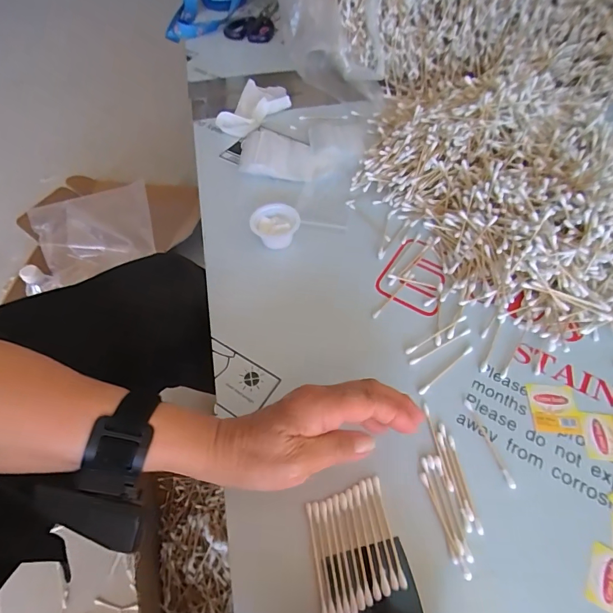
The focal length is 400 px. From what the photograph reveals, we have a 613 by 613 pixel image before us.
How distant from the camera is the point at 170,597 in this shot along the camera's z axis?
0.588m

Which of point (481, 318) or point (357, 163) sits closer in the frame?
point (481, 318)

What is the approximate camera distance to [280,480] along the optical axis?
246 millimetres

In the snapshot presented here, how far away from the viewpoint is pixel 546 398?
1.147 feet

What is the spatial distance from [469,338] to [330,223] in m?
0.202

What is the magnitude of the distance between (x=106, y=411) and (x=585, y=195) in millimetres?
459

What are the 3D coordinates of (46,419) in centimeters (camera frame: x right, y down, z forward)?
(-15.2, 6.7, 23.2)

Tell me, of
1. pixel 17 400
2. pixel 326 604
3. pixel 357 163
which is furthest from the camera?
pixel 357 163

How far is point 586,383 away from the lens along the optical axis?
0.357m

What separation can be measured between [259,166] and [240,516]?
1.261ft

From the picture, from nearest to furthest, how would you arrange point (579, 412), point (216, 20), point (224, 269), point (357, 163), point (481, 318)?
1. point (579, 412)
2. point (481, 318)
3. point (224, 269)
4. point (357, 163)
5. point (216, 20)

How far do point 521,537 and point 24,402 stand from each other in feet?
1.134

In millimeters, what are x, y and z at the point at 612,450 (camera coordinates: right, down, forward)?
(250, 118, 324)

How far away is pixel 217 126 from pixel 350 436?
0.483 m

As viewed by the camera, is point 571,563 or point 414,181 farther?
point 414,181

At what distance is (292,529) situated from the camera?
1.079ft

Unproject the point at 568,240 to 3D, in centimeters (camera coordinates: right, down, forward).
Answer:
(25.8, -6.5, 39.0)

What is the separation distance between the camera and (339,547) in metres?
0.289

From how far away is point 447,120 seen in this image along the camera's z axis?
0.467m

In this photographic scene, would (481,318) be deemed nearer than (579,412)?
No

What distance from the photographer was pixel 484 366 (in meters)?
0.364

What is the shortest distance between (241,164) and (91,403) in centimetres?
35.6

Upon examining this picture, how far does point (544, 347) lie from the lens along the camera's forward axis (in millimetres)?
369
